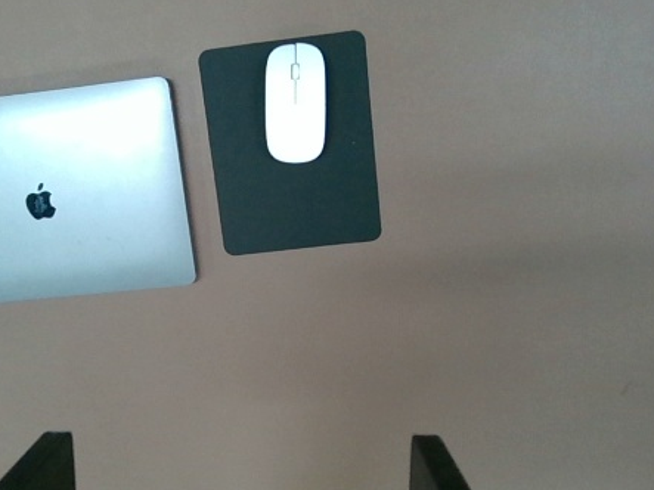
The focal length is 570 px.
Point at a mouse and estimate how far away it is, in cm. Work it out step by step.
Location: (294, 93)
Edges: (295, 43), (295, 163)
Apparent span = 163 - 43 = 120 px
Actual span ≈ 11.3 cm
Depth = focal length · actual span / apparent span = 570 · 11.3 / 120 = 53.7 cm
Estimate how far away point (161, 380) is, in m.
0.64
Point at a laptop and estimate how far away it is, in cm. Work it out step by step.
Location: (39, 194)
Edges: (24, 95), (49, 297)
Apparent span = √((49 - 24)² + (297 - 95)²) = 204 px
Actual span ≈ 21.1 cm
Depth = focal length · actual span / apparent span = 570 · 21.1 / 204 = 59.0 cm
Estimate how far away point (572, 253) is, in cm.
59.0
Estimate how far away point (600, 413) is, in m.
0.62
